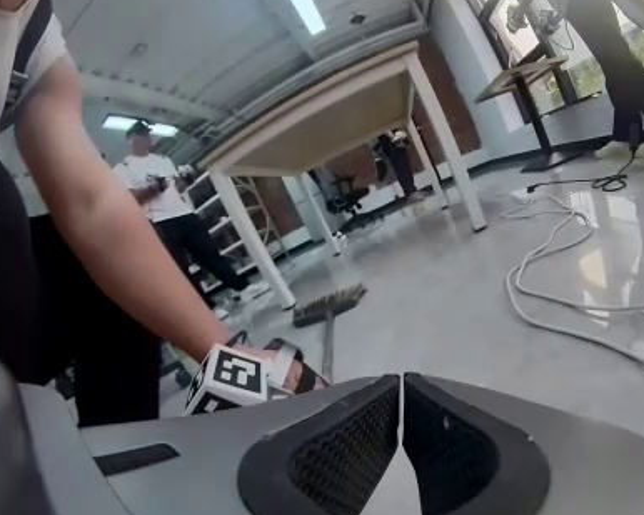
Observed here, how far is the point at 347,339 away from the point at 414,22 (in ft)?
13.62

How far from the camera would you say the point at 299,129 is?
0.98 m

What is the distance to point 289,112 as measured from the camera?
2.724 feet

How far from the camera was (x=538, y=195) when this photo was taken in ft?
2.54

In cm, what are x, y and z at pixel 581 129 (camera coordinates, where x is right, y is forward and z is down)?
(175.5, 104.8, -95.2)

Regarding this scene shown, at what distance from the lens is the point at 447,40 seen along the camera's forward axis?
95.94 inches

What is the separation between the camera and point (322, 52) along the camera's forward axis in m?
3.16

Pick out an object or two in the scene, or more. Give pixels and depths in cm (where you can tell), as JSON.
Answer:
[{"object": "distant person", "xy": [589, 12]}, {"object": "table", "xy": [341, 112], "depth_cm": 96.8}]

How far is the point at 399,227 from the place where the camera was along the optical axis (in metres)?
1.69

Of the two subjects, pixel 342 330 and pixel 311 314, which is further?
pixel 311 314

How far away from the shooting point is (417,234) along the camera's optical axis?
121.9 cm

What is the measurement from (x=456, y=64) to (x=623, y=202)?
3.43m

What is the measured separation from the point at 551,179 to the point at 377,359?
4.297 ft

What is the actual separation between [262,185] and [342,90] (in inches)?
138.33

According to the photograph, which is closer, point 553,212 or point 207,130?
point 553,212

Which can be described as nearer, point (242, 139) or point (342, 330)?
point (342, 330)

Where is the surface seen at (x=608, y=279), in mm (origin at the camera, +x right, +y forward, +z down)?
(463, 246, 40)

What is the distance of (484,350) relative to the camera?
31.5 cm
